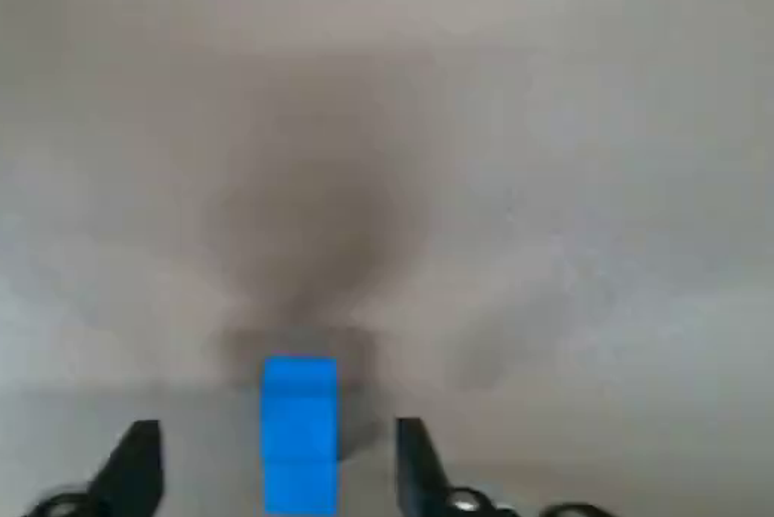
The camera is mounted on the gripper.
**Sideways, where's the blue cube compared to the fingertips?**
0.005 metres right.

